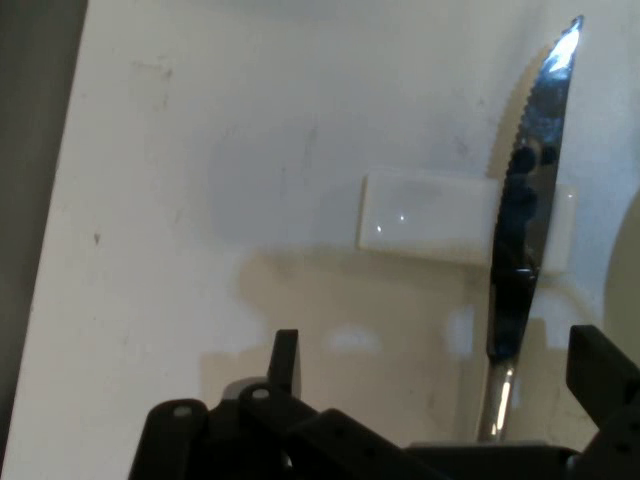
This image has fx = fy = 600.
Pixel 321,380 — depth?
Pixel 321,380 sits about 25 cm away.
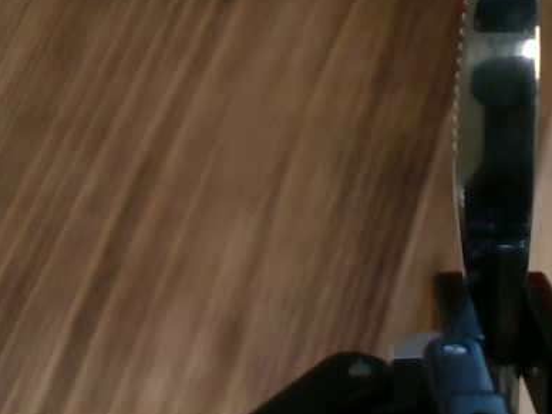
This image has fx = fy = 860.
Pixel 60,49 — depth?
Pixel 60,49 sits about 57 cm away.
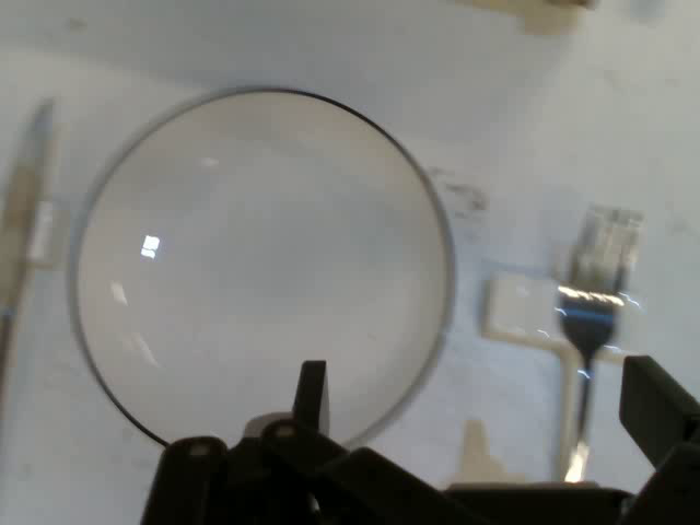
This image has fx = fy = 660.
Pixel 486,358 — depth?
Pixel 486,358 sits about 33 cm away.
